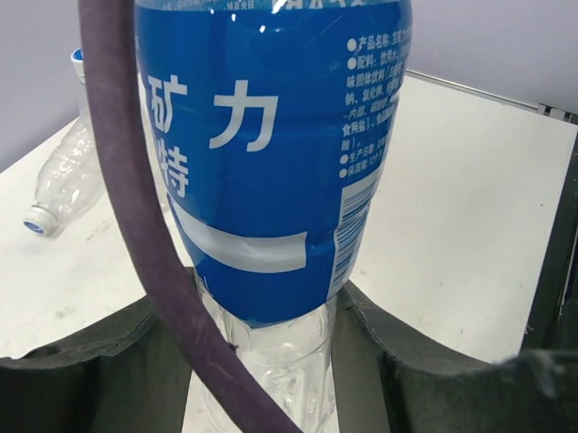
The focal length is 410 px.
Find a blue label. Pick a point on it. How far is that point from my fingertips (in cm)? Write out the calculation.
Where the fingertips would meet: pixel (263, 276), depth ≈ 14.9 cm
Blue label: pixel (273, 84), depth ≈ 6.9 cm
Forward = object depth − fingertip depth = 6.9 − 14.9 = -8.0 cm
Right of the fingertips ≈ 0.4 cm
Down from the fingertips ≈ -4.2 cm
Distance = √(forward² + right² + down²) = √((-8.0)² + 0.4² + (-4.2)²) = 9.0 cm
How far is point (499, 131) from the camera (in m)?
0.610
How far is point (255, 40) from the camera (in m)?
0.066
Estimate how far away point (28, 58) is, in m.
0.567
